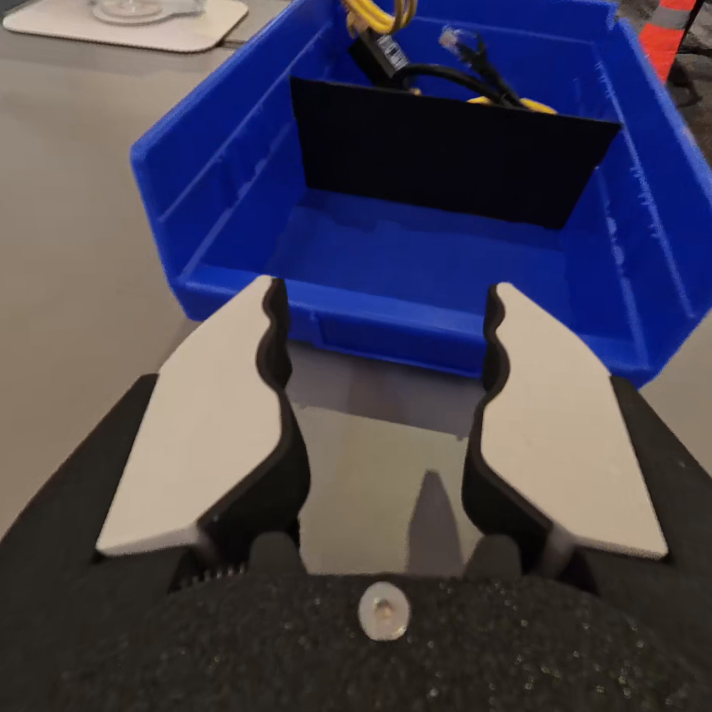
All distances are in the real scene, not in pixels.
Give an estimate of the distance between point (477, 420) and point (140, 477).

2.3in.

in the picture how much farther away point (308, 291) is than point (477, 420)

4.0in.

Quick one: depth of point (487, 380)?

4.2in.

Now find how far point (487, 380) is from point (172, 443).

2.8in.

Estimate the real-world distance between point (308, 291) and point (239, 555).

4.9in.

